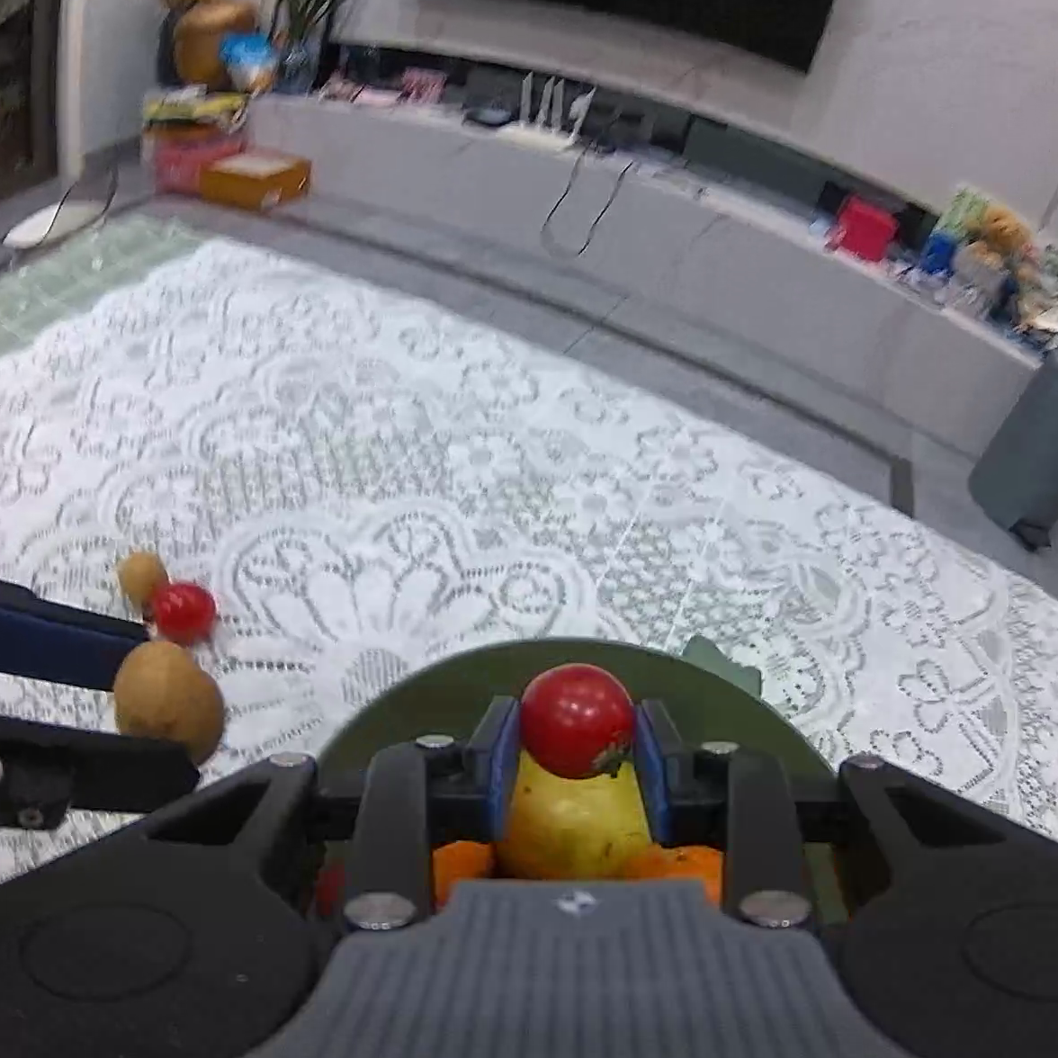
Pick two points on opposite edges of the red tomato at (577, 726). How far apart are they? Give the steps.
True size ≈ 2.6 cm
Endpoints: (577, 663), (577, 778)
Size in pixels = 778 - 663 = 115 px
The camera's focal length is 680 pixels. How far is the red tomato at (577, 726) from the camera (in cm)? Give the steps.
Depth = focal length * true size / size in pixels = 680 * 2.6 / 115 = 15.4 cm
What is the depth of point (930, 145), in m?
1.302
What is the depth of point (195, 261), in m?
0.544
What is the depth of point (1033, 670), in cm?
40.9
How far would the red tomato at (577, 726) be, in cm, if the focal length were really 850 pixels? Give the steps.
Depth = focal length * true size / size in pixels = 850 * 2.6 / 115 = 19.2 cm
